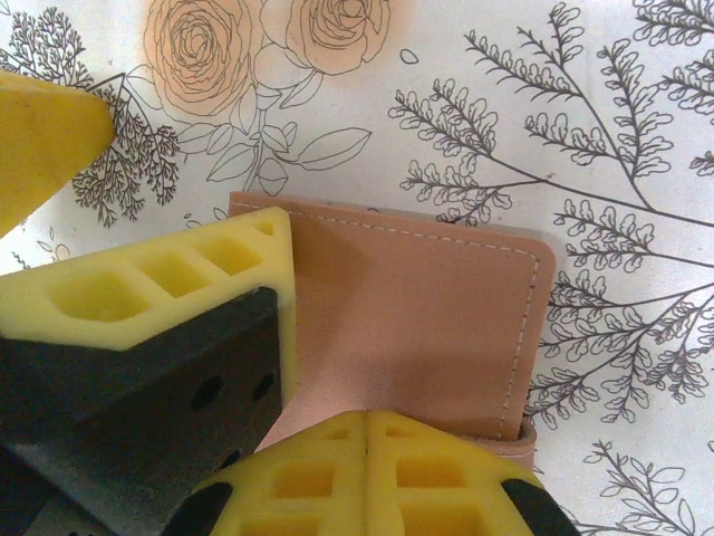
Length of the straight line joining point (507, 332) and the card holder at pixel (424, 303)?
0.019m
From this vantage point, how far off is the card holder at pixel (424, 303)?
0.099m
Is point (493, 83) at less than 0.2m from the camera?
yes
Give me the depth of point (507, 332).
0.095m
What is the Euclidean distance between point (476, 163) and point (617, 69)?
0.031m
